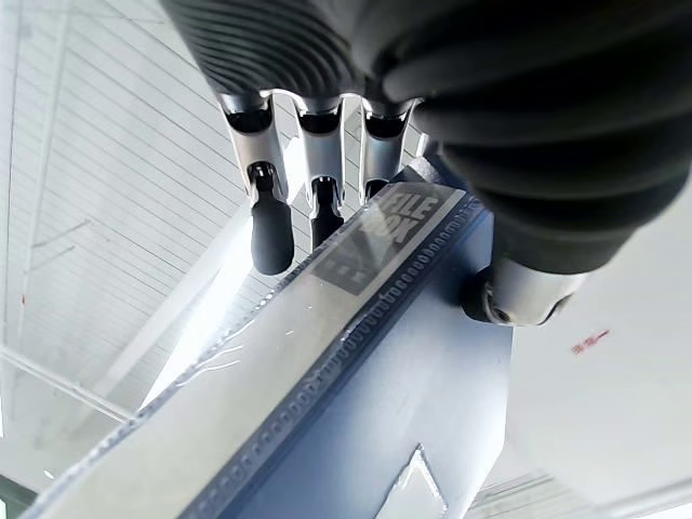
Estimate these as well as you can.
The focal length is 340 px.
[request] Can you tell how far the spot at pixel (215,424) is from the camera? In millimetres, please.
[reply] 73 millimetres
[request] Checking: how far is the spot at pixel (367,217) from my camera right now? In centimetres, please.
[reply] 11.5 centimetres
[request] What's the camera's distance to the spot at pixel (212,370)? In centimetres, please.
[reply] 8.6 centimetres
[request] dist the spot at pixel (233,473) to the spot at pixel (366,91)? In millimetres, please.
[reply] 101 millimetres
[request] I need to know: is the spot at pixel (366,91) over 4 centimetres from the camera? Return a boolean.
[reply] True
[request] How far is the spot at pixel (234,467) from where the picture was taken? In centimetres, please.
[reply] 6.6 centimetres
